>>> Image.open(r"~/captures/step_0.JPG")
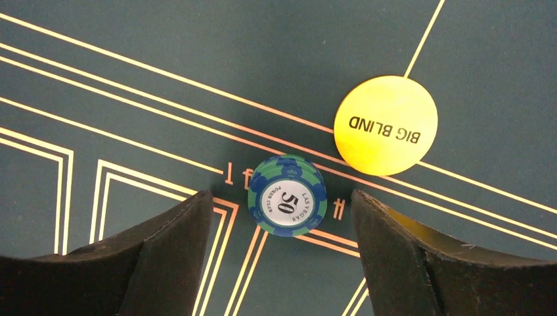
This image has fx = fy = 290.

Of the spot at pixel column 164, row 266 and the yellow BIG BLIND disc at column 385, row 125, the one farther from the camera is the yellow BIG BLIND disc at column 385, row 125.
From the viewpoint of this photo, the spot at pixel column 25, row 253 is 0.175 metres away.
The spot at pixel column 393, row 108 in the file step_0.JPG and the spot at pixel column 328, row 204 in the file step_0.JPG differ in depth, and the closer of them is the spot at pixel column 393, row 108 in the file step_0.JPG.
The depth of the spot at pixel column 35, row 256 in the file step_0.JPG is 0.176 metres.
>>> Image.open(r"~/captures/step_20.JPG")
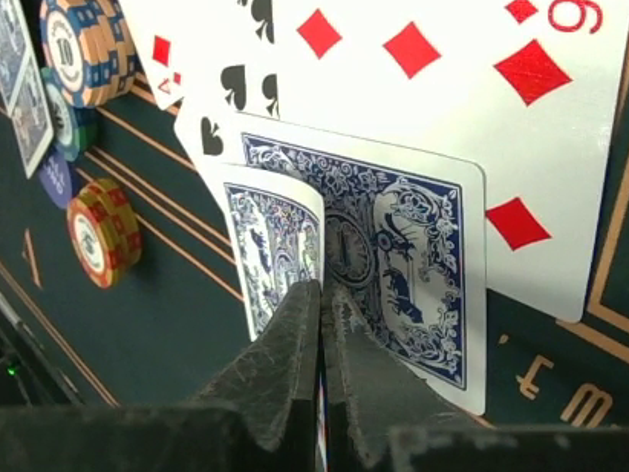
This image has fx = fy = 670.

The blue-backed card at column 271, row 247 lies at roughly 0.185 metres from the camera.
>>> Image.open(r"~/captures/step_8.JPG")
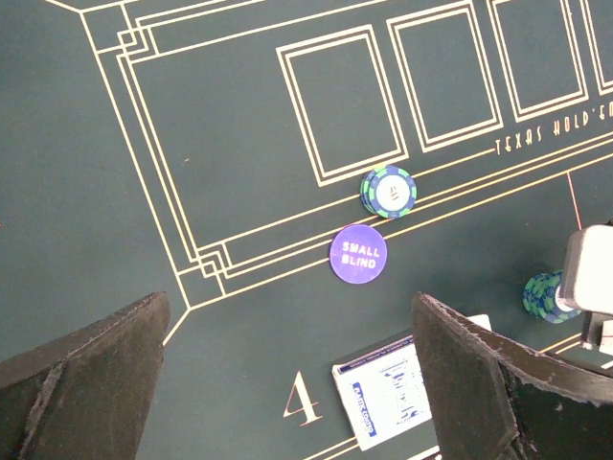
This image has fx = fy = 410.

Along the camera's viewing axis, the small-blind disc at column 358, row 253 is 0.326 metres out.
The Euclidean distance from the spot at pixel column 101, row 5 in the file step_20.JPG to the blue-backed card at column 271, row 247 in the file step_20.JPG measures 0.106 metres.
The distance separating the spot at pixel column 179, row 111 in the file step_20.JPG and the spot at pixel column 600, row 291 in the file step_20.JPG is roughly 0.145 metres.
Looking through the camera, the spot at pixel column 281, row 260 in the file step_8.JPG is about 0.317 metres away.
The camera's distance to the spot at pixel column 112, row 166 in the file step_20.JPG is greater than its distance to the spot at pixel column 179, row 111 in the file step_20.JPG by 0.060 metres.
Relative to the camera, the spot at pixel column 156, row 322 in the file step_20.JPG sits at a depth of 0.296 metres.
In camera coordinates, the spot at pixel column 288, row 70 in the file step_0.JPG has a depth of 0.130 metres.
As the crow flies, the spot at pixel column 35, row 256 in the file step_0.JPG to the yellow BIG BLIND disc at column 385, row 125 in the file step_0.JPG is 0.220 metres.
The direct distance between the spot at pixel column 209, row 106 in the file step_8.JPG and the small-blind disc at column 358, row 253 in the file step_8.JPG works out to 0.158 metres.
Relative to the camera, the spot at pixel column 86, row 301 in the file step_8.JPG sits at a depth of 0.291 metres.
